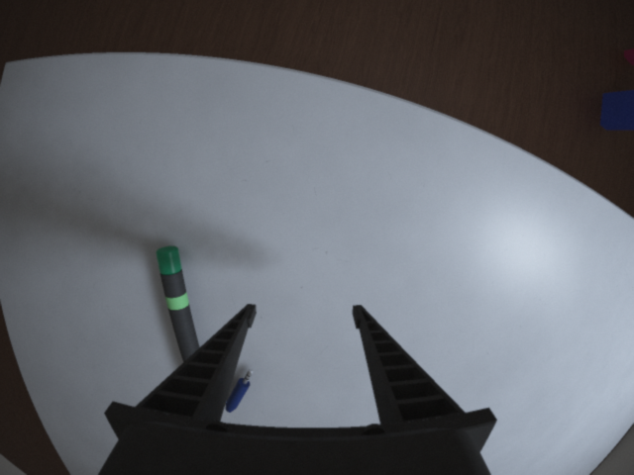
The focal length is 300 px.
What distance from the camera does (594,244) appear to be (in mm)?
181

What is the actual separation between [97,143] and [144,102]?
45 millimetres

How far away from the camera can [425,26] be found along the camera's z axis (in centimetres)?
82.4

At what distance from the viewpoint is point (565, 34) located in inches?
31.18

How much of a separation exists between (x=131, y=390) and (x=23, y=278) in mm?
146

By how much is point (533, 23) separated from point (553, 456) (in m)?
1.43

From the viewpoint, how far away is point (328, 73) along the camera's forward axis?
0.87 metres

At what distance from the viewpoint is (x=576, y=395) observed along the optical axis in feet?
0.75

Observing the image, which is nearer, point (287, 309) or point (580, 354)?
point (287, 309)

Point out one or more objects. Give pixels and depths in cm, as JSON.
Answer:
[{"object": "plug", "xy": [238, 392], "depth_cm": 19.4}, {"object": "marker", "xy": [177, 300], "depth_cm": 17.0}]

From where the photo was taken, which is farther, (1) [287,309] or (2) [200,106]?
(1) [287,309]

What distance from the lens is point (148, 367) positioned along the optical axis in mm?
200

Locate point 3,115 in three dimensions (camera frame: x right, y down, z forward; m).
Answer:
(-0.273, -0.107, 0.143)

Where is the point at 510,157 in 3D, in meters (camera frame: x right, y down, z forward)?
(0.126, -0.052, 0.164)

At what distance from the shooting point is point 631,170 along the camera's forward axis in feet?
3.10

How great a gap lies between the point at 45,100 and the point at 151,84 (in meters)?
0.10

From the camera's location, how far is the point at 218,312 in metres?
0.19

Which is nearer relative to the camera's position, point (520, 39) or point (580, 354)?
point (580, 354)
